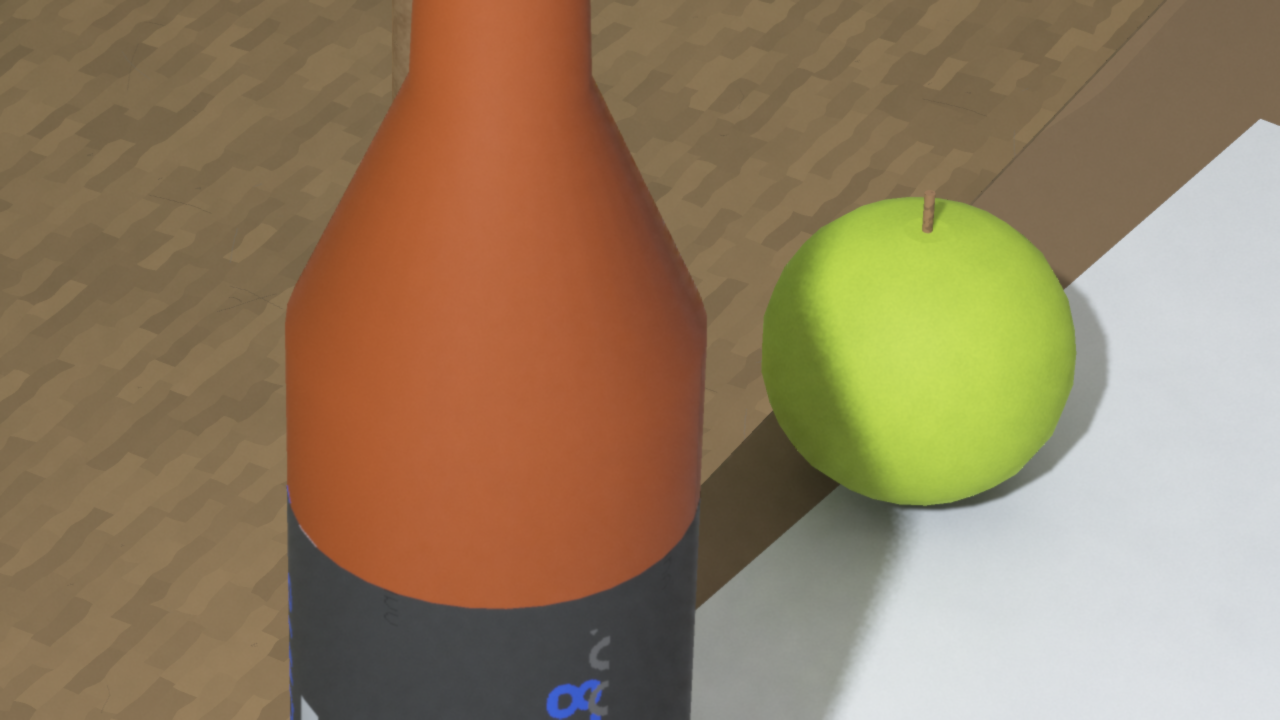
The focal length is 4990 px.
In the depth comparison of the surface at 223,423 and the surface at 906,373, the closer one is the surface at 906,373.
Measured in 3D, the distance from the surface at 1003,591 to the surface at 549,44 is 33 centimeters.
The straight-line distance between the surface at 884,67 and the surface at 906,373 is 147 centimeters.
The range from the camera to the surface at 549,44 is 85 centimeters.
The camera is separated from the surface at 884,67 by 258 centimeters.
